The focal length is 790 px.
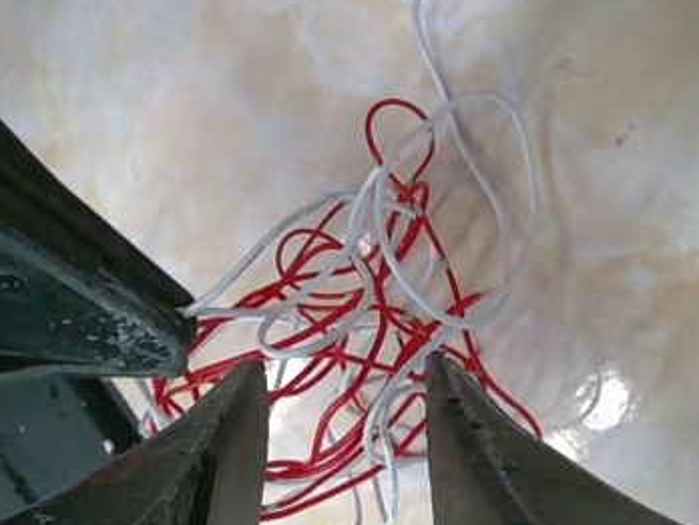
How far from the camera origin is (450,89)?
21.0 centimetres

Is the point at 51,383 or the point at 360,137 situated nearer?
the point at 360,137

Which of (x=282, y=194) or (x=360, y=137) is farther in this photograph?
(x=282, y=194)

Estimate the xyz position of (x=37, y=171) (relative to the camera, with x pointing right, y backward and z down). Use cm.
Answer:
(-5.9, -14.9, -1.7)

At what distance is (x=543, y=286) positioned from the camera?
7.82 inches

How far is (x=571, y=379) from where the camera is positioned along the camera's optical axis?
19.5cm

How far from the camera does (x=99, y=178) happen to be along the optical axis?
1.002 feet

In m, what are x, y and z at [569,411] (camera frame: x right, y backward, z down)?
(0.055, -0.196, 0.037)

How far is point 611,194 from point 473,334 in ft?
0.173

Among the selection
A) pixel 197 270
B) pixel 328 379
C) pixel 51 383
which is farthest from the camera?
pixel 51 383

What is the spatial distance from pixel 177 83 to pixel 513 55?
0.415 feet

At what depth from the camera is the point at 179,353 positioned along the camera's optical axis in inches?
6.25

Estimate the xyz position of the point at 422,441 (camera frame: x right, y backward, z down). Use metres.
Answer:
(0.021, -0.224, 0.051)

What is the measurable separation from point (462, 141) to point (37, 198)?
4.33 inches

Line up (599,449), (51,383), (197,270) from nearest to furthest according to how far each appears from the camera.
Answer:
(599,449) → (197,270) → (51,383)

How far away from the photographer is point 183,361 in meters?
0.161

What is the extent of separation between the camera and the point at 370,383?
0.232 metres

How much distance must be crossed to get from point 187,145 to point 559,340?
146 millimetres

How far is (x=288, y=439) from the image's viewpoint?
25.5cm

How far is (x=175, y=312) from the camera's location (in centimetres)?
15.9

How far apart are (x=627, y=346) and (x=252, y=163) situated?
131 millimetres

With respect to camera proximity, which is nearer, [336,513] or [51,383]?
[336,513]
